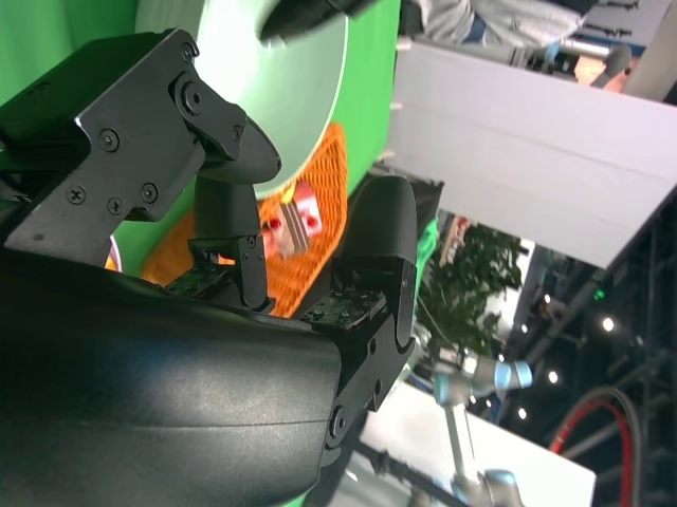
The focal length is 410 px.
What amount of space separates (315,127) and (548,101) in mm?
2276

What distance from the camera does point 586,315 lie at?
5065 millimetres

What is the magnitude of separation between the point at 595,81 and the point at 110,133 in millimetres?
2850

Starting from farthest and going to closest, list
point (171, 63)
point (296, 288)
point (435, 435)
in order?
point (435, 435) → point (296, 288) → point (171, 63)

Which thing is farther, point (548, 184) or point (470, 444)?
point (548, 184)

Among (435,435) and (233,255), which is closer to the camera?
(233,255)

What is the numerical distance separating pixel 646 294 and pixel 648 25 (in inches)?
103.67

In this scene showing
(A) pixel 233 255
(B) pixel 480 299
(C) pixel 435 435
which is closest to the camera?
(A) pixel 233 255

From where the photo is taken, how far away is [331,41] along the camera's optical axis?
35.3 cm

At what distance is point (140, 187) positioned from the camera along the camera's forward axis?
0.233 ft

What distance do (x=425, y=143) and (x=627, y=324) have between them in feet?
11.609

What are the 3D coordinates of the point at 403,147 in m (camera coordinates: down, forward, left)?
(-0.710, 2.767, -0.404)

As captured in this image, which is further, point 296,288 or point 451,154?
point 451,154

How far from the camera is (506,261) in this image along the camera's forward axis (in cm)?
469.1

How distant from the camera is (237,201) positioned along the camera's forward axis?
12.4cm

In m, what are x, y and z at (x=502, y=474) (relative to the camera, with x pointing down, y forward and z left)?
(0.815, 1.491, -0.584)

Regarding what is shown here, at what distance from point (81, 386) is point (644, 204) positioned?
287.2cm

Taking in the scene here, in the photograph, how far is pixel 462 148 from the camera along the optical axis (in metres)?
2.582

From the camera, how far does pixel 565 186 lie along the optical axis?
2447 mm

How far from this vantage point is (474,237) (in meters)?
4.728

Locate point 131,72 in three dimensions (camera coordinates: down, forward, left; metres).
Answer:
(-0.029, 0.066, 0.034)

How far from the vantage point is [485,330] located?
4.228 m

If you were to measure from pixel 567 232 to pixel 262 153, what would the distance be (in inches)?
114.96
